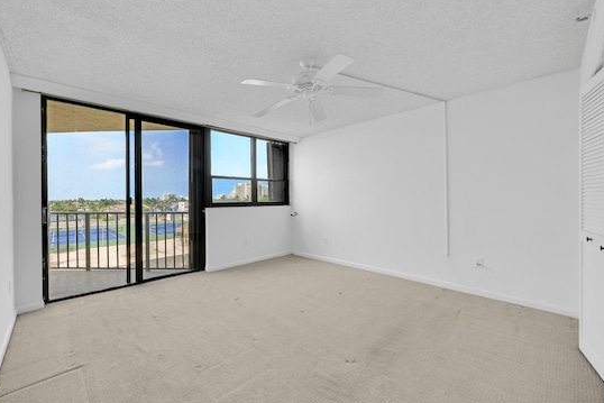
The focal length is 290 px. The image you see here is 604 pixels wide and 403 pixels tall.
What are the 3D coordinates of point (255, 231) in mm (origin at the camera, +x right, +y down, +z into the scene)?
(-864, 547, 5185)

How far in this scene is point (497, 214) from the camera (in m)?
3.36

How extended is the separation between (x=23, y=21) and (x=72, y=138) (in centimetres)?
172

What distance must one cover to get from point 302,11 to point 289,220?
14.2ft

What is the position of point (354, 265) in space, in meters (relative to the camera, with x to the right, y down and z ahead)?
(0.85, 1.05, 4.79)

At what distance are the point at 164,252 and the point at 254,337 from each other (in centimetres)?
259

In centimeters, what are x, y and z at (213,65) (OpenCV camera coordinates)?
(-82, -125, 257)

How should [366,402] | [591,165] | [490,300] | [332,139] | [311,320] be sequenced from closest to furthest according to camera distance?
1. [366,402]
2. [591,165]
3. [311,320]
4. [490,300]
5. [332,139]

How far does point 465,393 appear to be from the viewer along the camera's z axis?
5.83 feet

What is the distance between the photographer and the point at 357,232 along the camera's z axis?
475 centimetres

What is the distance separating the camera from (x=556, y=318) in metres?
2.86

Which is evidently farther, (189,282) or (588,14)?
(189,282)

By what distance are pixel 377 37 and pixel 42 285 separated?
4.06m

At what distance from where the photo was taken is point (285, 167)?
587 cm

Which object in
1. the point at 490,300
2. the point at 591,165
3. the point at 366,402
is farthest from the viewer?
the point at 490,300

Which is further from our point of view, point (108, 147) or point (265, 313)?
point (108, 147)

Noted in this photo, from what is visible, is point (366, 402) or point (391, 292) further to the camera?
point (391, 292)

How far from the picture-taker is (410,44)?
7.51 feet

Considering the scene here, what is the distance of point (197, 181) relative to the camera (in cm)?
444

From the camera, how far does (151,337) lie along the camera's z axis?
2.37 m

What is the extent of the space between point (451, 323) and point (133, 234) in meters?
3.81

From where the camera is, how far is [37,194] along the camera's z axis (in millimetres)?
2915

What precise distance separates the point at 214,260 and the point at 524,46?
4.48 meters
